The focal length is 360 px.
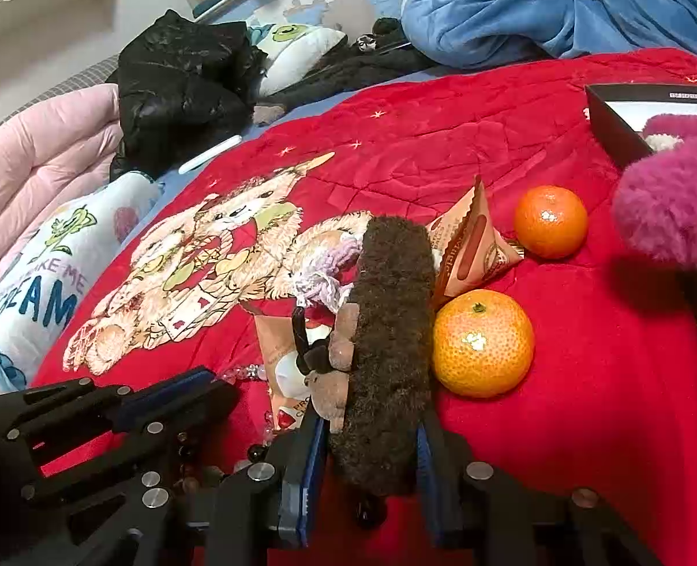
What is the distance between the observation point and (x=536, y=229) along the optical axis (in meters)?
0.148

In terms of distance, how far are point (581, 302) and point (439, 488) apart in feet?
0.335

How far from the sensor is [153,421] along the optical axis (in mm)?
122

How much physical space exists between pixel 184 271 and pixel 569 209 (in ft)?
0.983

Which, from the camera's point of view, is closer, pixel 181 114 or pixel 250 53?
pixel 181 114

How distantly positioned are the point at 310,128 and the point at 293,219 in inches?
10.75

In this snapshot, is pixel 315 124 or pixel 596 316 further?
pixel 315 124

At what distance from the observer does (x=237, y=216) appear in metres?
0.352

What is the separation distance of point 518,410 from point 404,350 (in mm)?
46

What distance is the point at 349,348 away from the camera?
0.335 feet

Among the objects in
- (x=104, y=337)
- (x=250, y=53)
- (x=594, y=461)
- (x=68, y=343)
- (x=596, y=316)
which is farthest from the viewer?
(x=250, y=53)

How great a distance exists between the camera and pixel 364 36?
2.526 feet

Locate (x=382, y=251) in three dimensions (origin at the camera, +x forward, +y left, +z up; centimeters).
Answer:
(13.4, -1.3, 1.2)

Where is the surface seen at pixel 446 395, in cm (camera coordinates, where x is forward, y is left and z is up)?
(12.1, -3.6, -4.1)

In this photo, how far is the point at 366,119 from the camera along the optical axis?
0.438m

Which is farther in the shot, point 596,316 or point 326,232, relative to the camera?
point 326,232

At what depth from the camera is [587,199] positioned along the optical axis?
0.167 metres

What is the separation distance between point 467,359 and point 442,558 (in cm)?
6.3

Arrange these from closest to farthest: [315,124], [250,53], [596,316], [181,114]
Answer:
[596,316] → [315,124] → [181,114] → [250,53]

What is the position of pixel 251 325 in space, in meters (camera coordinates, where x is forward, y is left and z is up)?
(0.202, 0.057, -0.024)

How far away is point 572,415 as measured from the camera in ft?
0.305

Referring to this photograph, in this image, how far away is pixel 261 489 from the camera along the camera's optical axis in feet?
0.225

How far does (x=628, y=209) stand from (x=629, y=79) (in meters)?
0.388
